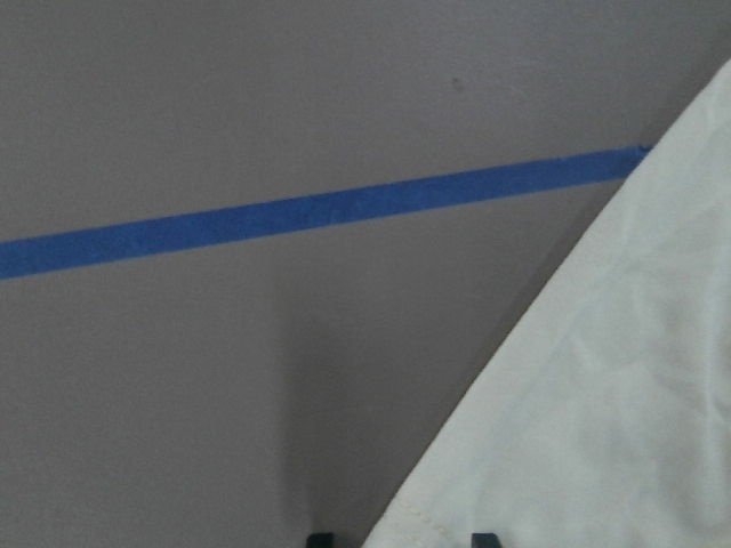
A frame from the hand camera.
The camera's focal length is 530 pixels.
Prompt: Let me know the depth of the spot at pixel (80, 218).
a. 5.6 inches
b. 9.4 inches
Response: a

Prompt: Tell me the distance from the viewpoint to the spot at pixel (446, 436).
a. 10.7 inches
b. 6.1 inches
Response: b

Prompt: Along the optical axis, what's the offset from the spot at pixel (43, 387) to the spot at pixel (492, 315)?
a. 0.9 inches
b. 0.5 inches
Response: a

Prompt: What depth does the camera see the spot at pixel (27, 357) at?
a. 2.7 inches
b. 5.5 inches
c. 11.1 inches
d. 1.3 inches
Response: b

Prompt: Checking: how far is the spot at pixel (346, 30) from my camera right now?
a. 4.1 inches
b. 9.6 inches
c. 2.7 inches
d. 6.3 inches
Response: d

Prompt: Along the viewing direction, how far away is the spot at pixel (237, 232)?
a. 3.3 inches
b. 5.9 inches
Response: b

